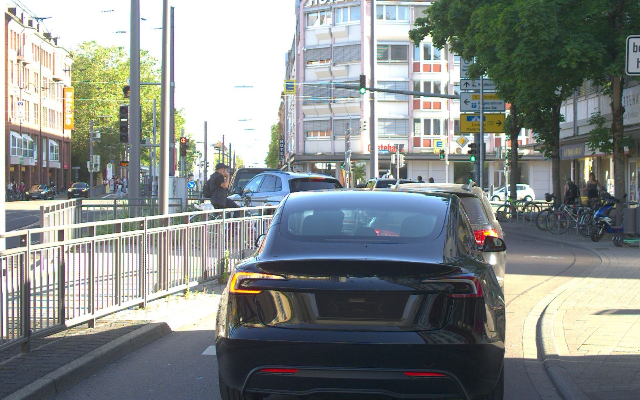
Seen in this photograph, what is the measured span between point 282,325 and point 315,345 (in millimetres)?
226

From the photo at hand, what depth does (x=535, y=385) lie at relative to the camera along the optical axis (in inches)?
341

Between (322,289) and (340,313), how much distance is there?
0.18 meters

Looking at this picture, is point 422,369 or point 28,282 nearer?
point 422,369

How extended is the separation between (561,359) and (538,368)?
429mm

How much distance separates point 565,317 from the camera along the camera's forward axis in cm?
1264

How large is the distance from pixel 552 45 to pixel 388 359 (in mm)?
22326

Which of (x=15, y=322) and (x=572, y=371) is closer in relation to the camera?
(x=15, y=322)

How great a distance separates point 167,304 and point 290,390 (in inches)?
230

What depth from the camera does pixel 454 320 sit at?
21.2 ft

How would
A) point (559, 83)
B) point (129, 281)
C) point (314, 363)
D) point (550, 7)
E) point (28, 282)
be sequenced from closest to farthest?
point (314, 363), point (28, 282), point (129, 281), point (550, 7), point (559, 83)

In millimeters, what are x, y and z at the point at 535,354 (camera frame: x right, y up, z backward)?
(1921, -1390, -10071)

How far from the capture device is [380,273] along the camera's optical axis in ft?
21.8

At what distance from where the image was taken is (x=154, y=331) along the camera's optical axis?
34.0 ft

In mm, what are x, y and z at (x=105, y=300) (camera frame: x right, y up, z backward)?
(-1946, -948, -10471)

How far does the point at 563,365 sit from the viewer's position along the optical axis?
9284mm

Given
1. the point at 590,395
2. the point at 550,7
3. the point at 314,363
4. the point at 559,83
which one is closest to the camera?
the point at 314,363

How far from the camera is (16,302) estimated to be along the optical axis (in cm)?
849

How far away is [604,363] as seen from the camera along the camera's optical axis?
9.35 metres

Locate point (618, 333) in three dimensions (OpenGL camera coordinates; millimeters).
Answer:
(2962, -1349, -11252)

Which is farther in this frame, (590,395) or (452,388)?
(590,395)

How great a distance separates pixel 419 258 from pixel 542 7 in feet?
70.0

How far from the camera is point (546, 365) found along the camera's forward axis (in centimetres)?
948
